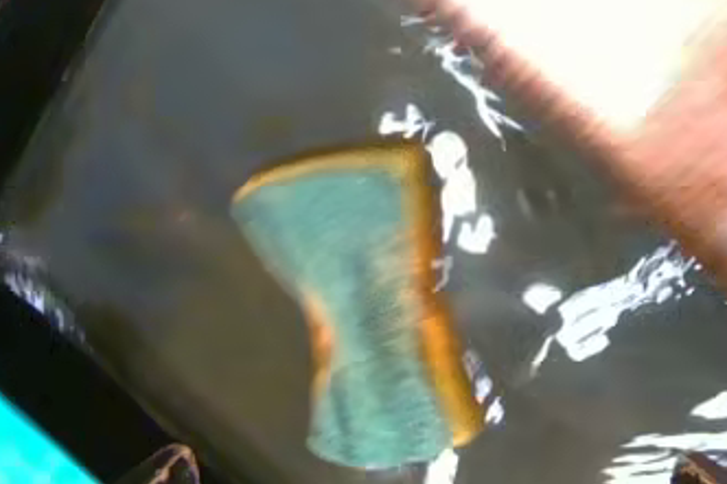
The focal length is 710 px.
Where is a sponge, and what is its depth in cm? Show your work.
Position in the image: (360, 305)
Edges: (325, 155), (386, 466)
Size in pixels = sqrt((386 - 325)^2 + (466 - 155)^2) = 317 px
Actual size: about 9.8 cm
Distance = focal length * actual size / size in pixels = 710 * 9.8 / 317 = 21.9 cm
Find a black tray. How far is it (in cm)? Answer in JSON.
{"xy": [132, 123], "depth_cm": 23.5}
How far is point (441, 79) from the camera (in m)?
0.206
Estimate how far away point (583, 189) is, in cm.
20.6
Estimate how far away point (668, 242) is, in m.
0.207
